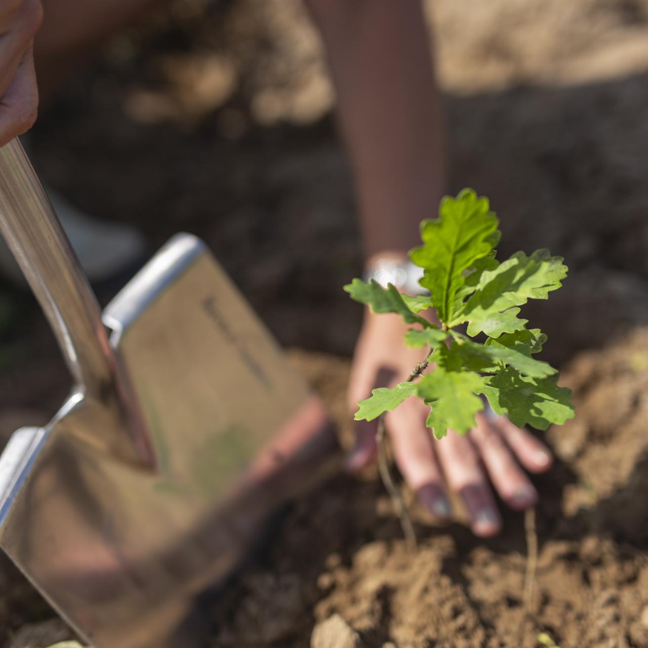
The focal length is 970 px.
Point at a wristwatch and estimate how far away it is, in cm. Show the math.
Pixel: (397, 275)
Opposite edges: (367, 267), (428, 291)
Apparent span = √((428 − 367)² + (291 − 267)²) = 66 px
Actual span ≈ 5.7 cm
Depth = focal length × actual span / apparent span = 970 × 5.7 / 66 = 83.8 cm
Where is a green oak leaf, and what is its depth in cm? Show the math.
Pixel: (454, 249)
Opposite edges: (437, 315), (474, 192)
Apparent span = √((474 − 437)² + (315 − 192)²) = 128 px
Actual span ≈ 6.9 cm
Depth = focal length × actual span / apparent span = 970 × 6.9 / 128 = 52.3 cm
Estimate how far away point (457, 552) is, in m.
0.739
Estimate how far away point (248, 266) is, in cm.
109.1
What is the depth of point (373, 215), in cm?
88.0
